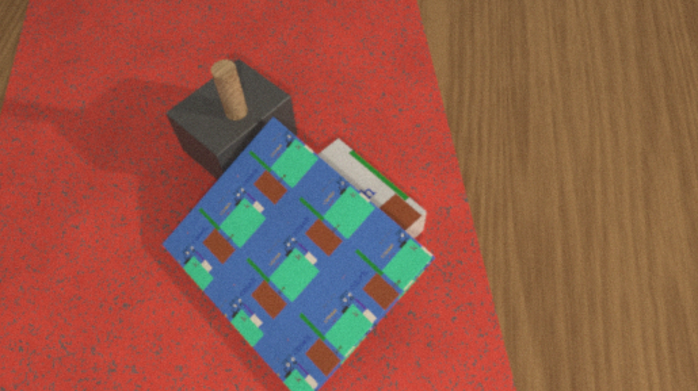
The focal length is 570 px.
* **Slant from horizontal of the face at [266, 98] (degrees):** 0
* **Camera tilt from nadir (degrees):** 31
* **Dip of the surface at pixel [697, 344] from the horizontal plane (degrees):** 0
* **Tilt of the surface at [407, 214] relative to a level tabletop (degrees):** 0
